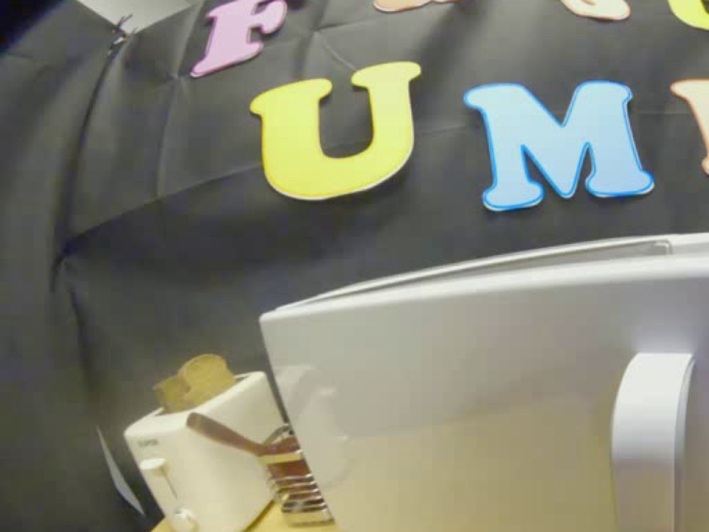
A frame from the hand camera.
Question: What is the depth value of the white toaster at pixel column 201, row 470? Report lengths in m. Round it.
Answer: Roughly 0.45m.

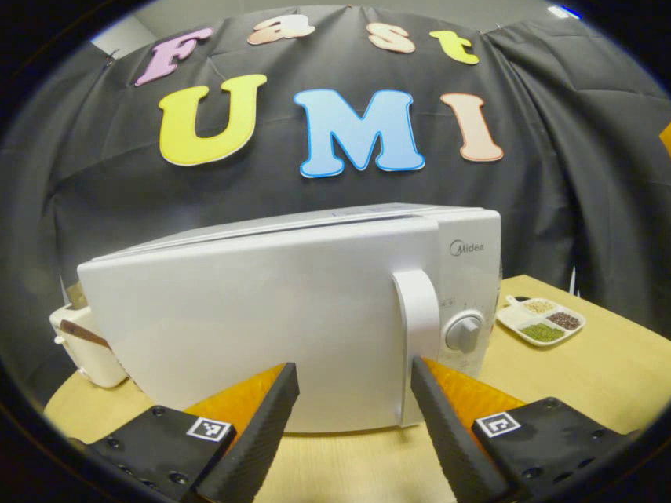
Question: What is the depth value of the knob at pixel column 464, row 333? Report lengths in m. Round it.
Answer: Roughly 0.19m.

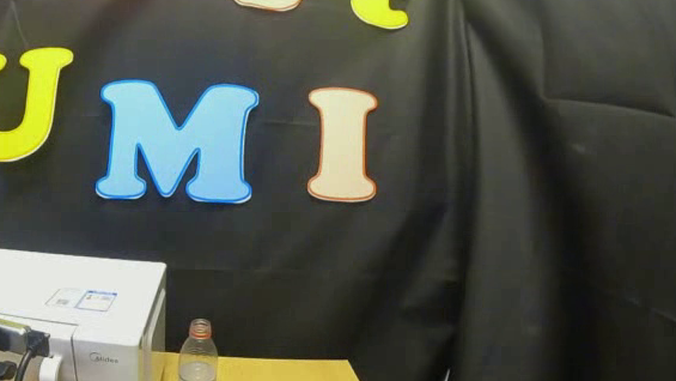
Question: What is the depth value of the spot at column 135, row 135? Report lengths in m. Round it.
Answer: Roughly 0.73m.

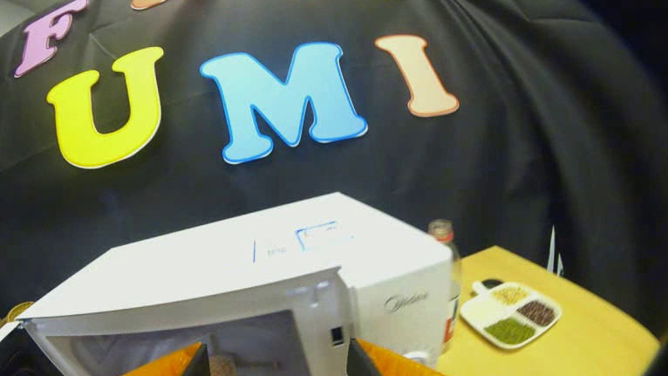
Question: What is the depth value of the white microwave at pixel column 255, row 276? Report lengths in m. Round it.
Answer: Roughly 0.18m.

